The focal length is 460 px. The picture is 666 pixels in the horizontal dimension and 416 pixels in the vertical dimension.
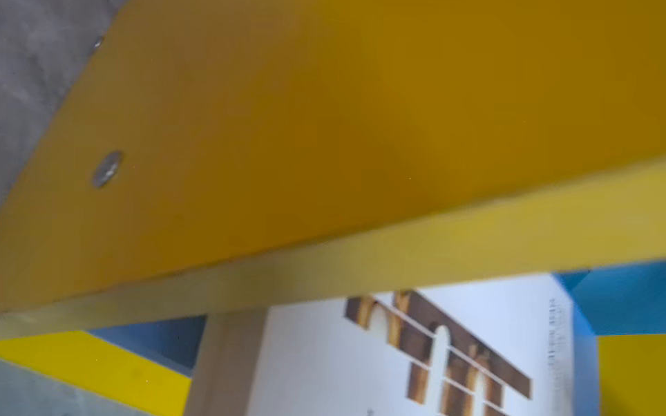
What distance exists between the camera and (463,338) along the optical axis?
7.17 inches

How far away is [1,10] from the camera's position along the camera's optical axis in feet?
0.802

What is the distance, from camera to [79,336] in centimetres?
22.2

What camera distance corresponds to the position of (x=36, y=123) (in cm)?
24.3

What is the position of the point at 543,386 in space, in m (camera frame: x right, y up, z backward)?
(0.118, -0.095, -0.255)

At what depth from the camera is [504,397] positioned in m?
0.206

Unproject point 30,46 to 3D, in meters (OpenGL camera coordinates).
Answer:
(-0.159, 0.077, -0.250)

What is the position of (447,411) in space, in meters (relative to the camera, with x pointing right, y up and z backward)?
(0.041, -0.069, -0.162)

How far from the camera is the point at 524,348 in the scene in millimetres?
239

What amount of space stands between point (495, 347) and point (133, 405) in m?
0.184

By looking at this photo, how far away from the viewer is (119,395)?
9.00 inches

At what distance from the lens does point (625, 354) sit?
0.465m

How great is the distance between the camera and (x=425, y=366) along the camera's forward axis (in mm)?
156

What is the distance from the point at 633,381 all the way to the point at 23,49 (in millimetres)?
551
